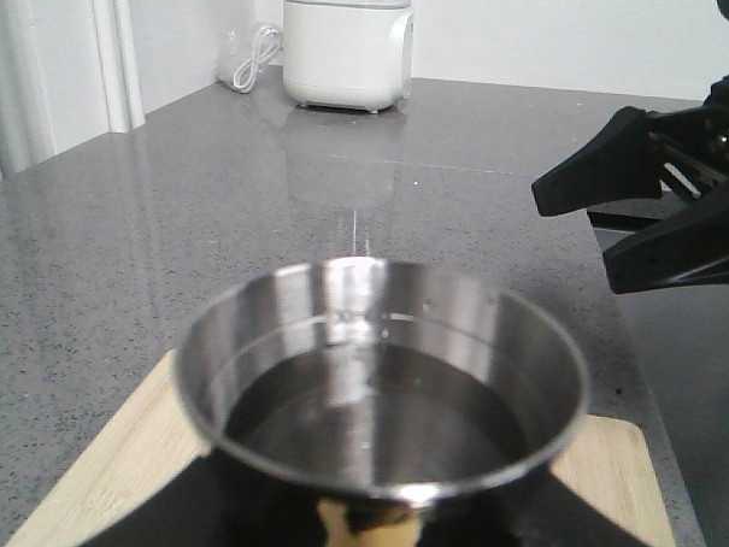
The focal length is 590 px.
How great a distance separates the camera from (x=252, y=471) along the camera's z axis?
6.9 centimetres

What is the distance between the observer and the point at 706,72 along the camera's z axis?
1180 millimetres

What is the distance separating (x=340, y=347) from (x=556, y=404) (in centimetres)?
4.8

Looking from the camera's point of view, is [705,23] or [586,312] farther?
[705,23]

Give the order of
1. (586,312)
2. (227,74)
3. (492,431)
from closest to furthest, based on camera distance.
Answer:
(492,431) < (586,312) < (227,74)

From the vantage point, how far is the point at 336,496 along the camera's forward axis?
6.4 centimetres

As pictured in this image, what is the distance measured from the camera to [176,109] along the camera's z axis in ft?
3.097

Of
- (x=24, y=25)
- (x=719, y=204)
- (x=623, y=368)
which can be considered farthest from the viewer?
(x=24, y=25)

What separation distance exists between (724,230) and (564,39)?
1.079 m

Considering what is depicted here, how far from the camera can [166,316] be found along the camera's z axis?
434 mm

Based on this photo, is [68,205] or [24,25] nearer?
[68,205]

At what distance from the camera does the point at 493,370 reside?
0.402ft

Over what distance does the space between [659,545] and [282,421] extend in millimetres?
221

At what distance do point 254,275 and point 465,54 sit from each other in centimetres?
91.8

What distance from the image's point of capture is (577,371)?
0.097m

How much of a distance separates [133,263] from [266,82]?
755mm

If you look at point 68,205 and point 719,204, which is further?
point 68,205

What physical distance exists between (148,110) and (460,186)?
1.690ft

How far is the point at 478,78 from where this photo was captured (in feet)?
4.100

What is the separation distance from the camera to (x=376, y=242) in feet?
1.834

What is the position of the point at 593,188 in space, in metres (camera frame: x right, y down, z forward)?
(0.127, -0.047, 0.330)

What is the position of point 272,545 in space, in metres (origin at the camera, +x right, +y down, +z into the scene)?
(-0.011, 0.032, 0.072)

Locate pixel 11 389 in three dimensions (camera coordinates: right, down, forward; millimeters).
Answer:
(-209, 69, 359)
